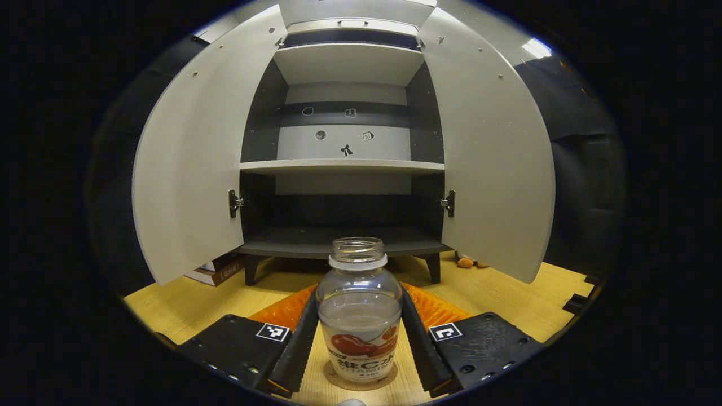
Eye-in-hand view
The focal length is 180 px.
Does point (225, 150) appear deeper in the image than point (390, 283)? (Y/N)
Y
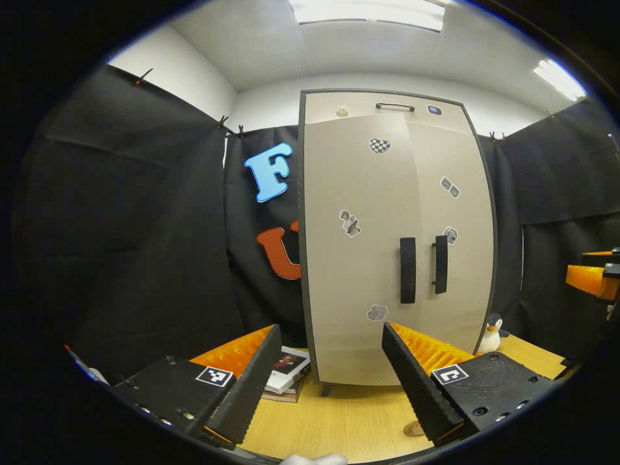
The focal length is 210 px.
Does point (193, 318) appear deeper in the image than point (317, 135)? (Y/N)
Y
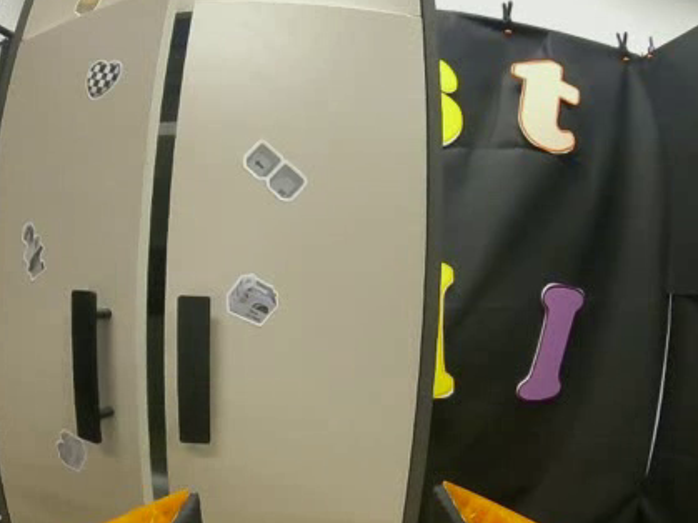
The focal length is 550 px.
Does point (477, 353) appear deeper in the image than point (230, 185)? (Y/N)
Y
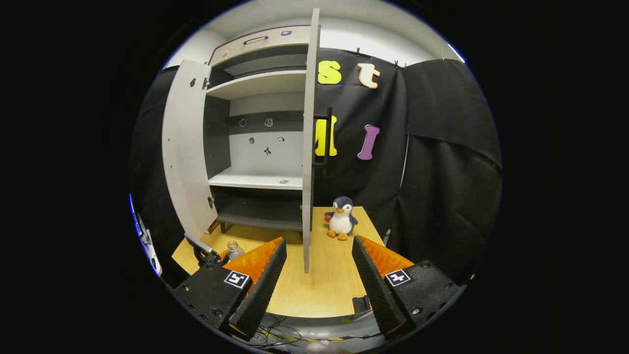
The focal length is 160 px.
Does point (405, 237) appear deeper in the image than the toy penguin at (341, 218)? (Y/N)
Y
